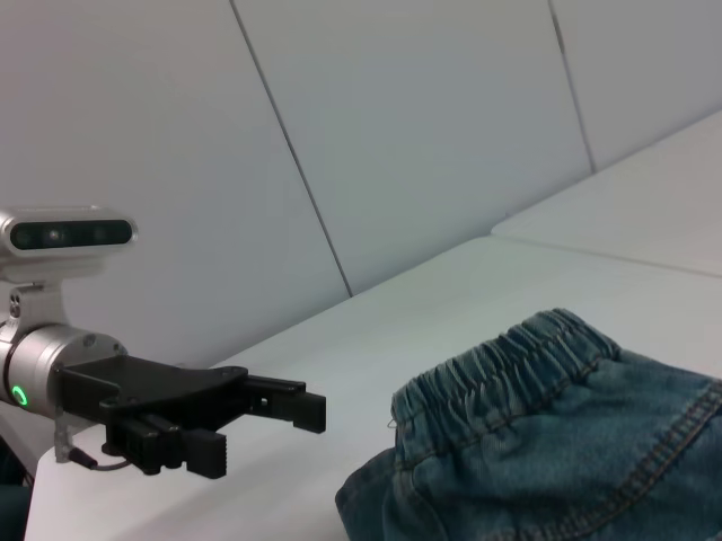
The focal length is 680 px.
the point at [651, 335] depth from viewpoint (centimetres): 51.2
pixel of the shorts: [542, 428]
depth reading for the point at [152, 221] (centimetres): 76.5
